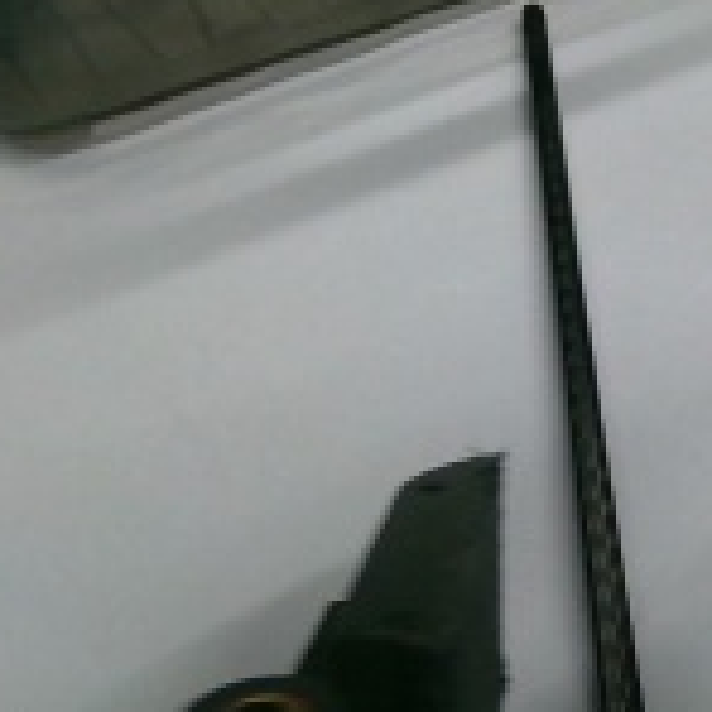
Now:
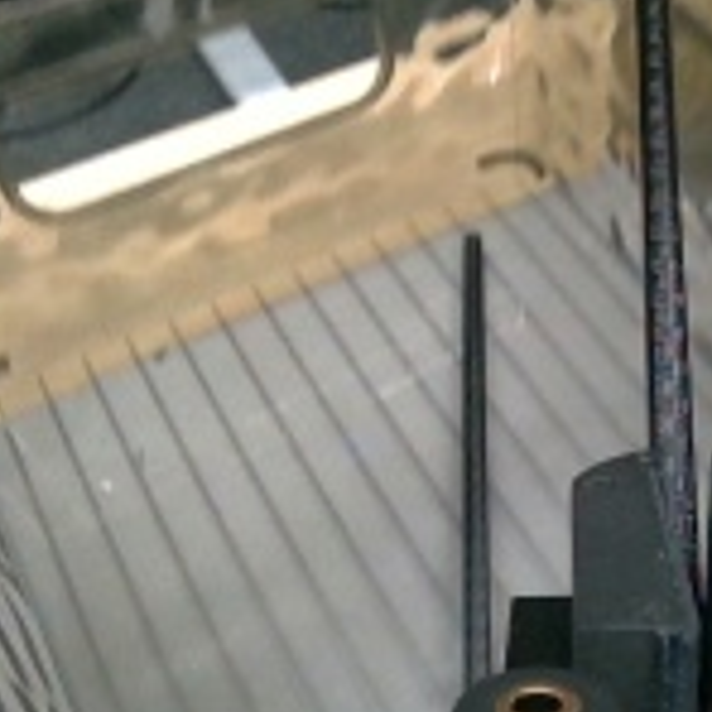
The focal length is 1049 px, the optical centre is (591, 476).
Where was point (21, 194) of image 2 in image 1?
out of view
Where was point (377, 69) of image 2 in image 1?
out of view
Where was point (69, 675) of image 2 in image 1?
out of view
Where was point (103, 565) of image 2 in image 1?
out of view
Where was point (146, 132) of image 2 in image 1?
out of view
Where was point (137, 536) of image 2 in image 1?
out of view
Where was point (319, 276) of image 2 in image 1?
out of view
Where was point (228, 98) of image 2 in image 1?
out of view
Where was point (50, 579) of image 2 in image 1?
out of view
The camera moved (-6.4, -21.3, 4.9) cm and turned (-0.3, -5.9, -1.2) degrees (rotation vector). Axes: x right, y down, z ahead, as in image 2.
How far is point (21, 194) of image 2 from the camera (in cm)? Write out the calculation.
Match in image 1: out of view, so can't triangulate
Depth by eye ≈ 21.0 cm
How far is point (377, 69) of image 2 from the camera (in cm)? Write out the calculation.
Match in image 1: out of view, so can't triangulate
Depth by eye ≈ 23.2 cm
